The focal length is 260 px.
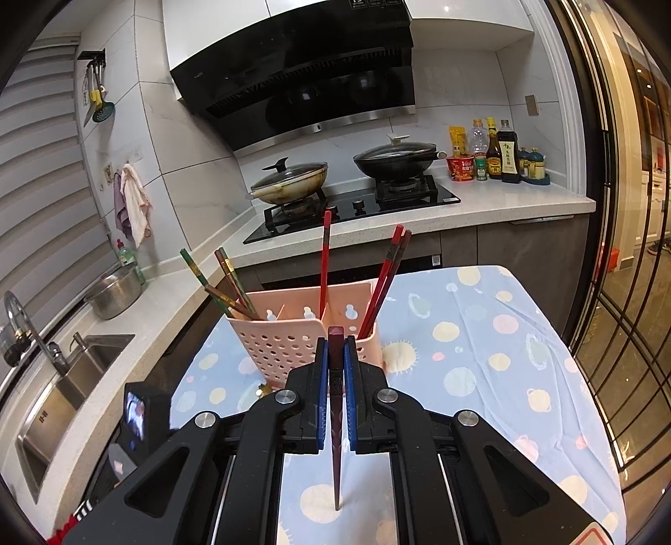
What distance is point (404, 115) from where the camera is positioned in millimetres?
1002

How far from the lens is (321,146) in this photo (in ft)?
3.68

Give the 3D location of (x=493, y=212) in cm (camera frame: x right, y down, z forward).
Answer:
(44.8, -19.9, 63.2)

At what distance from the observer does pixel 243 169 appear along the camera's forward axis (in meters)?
1.21

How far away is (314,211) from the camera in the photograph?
3.147 feet

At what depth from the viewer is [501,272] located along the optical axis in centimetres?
47.6

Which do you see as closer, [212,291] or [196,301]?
[212,291]

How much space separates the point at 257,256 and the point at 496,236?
746 millimetres

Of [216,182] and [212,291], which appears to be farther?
[216,182]

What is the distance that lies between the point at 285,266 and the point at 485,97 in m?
1.23

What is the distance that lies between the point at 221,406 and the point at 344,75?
113.9cm

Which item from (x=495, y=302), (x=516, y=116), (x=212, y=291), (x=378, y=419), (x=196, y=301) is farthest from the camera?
(x=516, y=116)

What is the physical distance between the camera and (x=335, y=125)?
3.348 ft

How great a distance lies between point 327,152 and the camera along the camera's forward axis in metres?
1.14

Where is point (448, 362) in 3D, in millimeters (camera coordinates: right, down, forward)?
(161, 117, 339)

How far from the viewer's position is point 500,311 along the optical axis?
391 mm

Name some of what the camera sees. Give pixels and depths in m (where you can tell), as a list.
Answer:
- speckled stone counter (503,206): 0.641 m
- black glass hob (352,209)
- dark maroon chopstick (336,419)
- caddy (285,340): 0.298 m

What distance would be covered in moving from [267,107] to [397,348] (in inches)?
42.48
